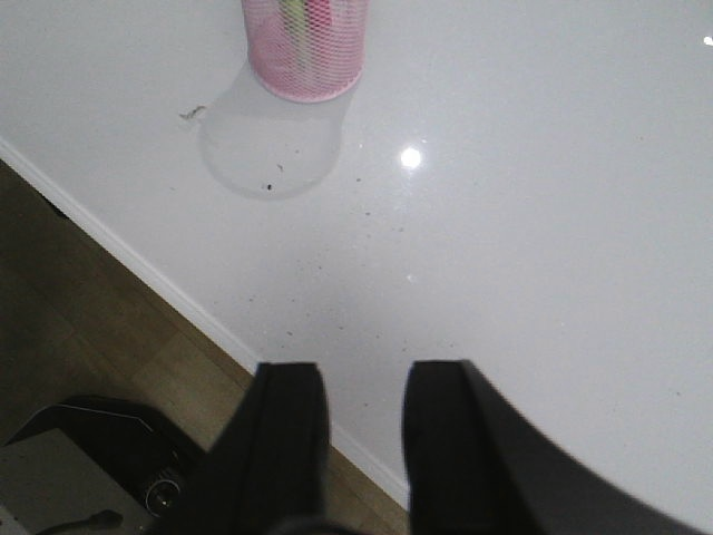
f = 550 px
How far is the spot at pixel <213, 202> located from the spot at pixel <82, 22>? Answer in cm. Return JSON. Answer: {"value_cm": 17.2}
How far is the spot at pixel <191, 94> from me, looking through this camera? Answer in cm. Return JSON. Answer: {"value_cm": 37.5}
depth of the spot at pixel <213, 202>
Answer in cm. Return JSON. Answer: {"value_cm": 34.7}
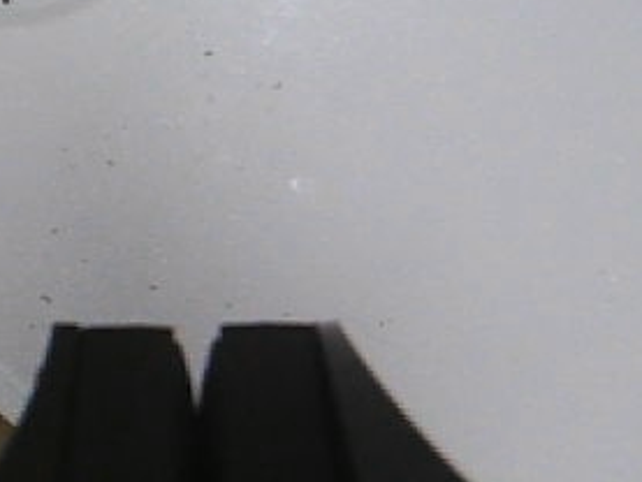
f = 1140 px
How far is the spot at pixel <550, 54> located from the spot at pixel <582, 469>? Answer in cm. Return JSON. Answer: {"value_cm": 12.5}
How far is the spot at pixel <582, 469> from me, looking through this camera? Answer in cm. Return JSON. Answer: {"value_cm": 33.1}
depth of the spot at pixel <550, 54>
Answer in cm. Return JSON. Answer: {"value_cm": 36.7}
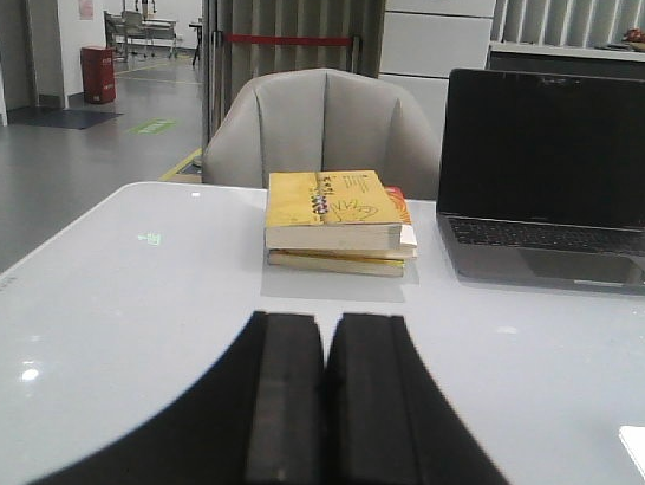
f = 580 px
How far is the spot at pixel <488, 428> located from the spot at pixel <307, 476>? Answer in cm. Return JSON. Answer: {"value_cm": 37.5}
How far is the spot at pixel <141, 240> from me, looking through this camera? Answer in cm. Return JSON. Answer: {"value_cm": 70.4}
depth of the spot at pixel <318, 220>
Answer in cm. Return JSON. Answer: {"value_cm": 61.4}
